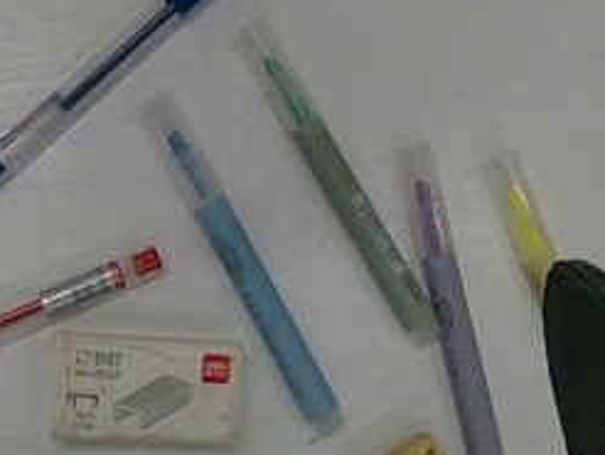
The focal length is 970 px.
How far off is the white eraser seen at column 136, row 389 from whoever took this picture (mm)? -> 280 mm
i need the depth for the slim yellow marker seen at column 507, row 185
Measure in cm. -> 33.7 cm
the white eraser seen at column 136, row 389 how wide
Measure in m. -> 0.030 m
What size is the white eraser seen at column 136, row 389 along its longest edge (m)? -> 0.053 m
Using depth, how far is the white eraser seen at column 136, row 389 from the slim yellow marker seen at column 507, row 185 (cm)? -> 14.6 cm
